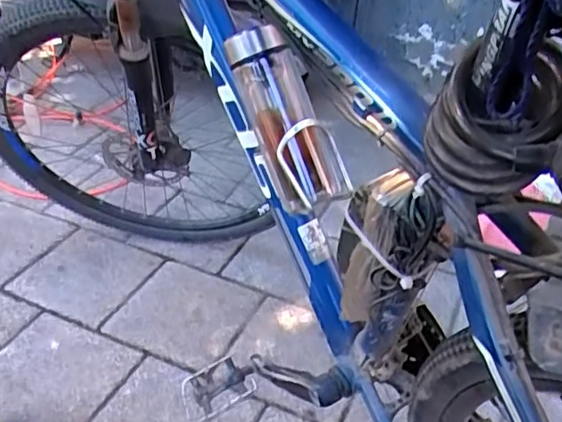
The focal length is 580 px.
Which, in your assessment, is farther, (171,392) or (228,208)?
(228,208)

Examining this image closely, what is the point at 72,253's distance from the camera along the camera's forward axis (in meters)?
1.279

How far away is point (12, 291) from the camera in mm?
1188

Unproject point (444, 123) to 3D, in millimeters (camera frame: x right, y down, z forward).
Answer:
(108, -58, 384)

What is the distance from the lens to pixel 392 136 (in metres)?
0.457

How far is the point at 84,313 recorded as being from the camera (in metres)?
1.160

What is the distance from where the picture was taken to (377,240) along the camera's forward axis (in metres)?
0.513

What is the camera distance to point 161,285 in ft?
4.077

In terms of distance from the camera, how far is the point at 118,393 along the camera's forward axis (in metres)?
1.004

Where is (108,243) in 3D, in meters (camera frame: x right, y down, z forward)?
(-0.401, 0.076, 1.347)

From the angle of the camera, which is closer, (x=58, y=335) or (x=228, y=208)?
(x=58, y=335)

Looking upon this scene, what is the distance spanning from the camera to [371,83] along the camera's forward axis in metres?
0.457

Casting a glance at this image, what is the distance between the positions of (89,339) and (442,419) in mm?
739

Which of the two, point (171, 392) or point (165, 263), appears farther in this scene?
point (165, 263)

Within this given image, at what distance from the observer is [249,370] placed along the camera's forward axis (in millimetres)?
843

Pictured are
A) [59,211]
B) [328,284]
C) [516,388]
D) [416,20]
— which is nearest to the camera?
[516,388]

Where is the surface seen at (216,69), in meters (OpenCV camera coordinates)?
(-0.079, -0.173, 0.709)

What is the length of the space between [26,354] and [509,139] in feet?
3.234

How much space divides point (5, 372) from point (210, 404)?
0.456m

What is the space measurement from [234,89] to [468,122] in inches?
13.61

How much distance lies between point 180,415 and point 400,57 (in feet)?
5.044

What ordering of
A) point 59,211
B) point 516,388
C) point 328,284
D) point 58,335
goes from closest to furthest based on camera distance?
point 516,388 → point 328,284 → point 58,335 → point 59,211

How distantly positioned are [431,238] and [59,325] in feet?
2.917
